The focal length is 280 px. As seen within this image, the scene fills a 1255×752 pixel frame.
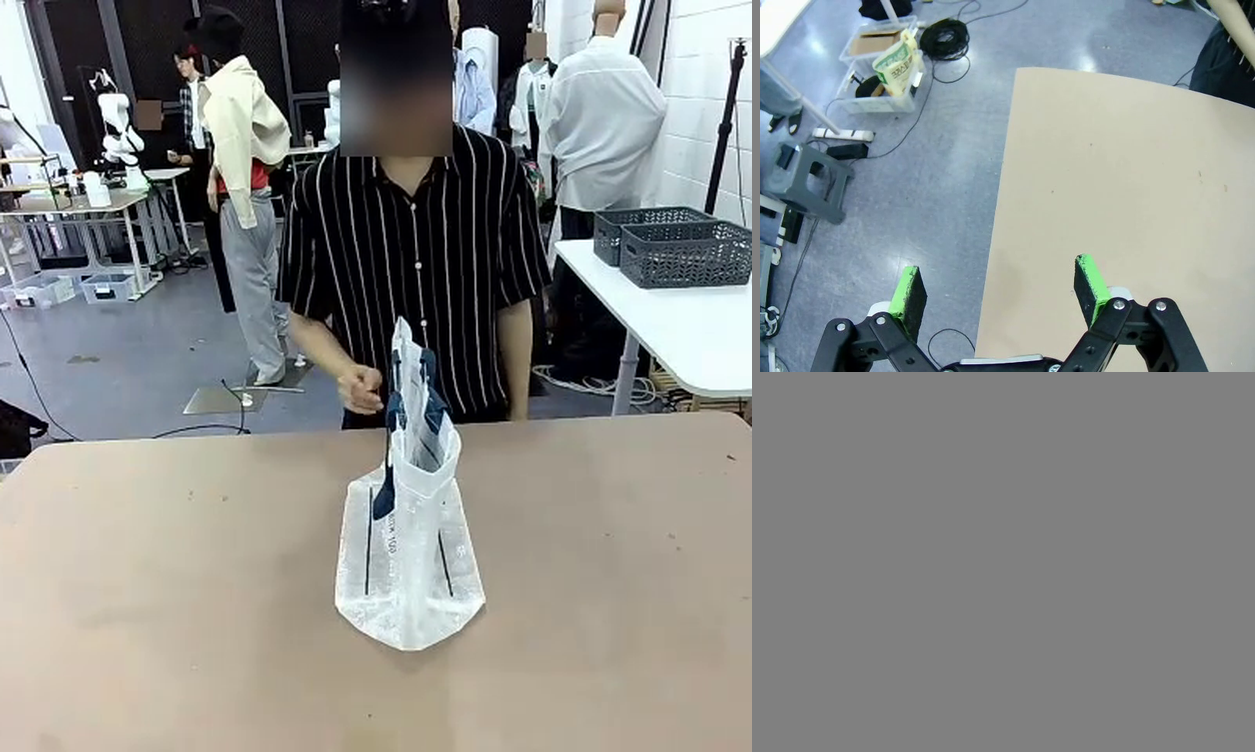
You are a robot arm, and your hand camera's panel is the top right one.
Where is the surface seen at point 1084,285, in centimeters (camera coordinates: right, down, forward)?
(3.7, 4.5, 12.5)

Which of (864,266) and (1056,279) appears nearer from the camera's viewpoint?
(1056,279)

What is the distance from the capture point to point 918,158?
1.493m

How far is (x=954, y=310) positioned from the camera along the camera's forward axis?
121.5 centimetres

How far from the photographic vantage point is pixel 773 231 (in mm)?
1485

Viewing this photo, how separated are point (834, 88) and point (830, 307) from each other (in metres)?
1.568

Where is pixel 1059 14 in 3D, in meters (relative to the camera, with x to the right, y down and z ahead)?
(0.386, -1.290, 1.764)

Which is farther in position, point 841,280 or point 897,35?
point 897,35

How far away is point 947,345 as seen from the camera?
45.83 inches

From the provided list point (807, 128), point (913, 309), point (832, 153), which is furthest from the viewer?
point (807, 128)

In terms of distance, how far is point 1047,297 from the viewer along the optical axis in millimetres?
356

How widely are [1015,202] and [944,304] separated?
1025mm

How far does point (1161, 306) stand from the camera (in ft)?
0.302

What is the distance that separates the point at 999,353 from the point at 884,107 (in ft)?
5.324

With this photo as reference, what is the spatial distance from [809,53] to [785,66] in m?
0.358

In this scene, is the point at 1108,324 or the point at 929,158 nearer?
the point at 1108,324

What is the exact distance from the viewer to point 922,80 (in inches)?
66.07

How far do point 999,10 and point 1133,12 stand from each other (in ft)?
3.436

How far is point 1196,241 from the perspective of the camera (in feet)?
1.158

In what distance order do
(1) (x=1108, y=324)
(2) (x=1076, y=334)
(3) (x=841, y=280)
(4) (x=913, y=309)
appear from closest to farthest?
(1) (x=1108, y=324)
(4) (x=913, y=309)
(2) (x=1076, y=334)
(3) (x=841, y=280)

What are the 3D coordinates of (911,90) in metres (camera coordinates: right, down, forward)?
(-0.592, -0.619, 1.605)

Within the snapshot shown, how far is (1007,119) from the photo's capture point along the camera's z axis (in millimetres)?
1505

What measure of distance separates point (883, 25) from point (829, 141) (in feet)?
3.226
